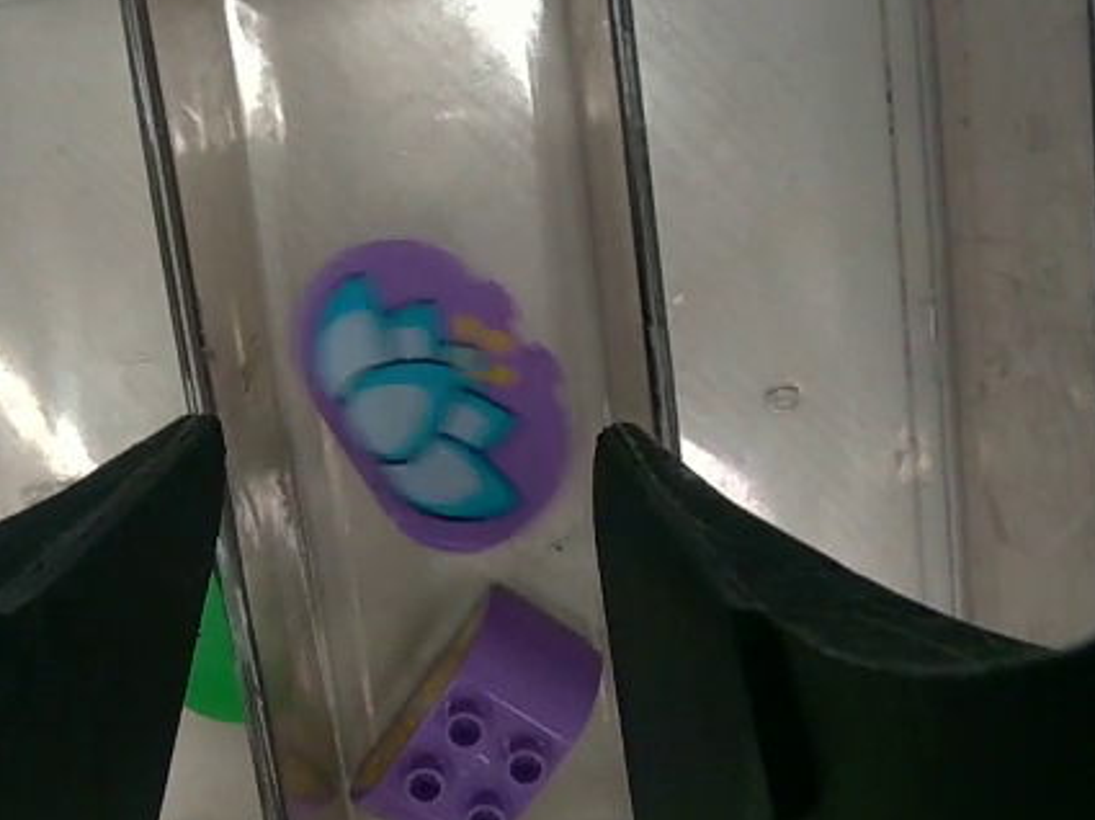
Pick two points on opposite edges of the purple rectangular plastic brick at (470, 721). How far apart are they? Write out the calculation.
True size ≈ 3.4 cm
Endpoints: (421, 686), (549, 777)
Size in pixels = √((549 - 421)² + (777 - 686)²) = 157 px
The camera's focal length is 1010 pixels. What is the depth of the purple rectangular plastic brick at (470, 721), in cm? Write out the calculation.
Depth = focal length · true size / size in pixels = 1010 · 3.4 / 157 = 21.9 cm
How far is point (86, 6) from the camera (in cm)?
21.9
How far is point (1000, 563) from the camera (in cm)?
21.8
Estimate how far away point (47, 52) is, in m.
0.221
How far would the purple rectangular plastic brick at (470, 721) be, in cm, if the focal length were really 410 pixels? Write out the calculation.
Depth = focal length · true size / size in pixels = 410 · 3.4 / 157 = 8.9 cm
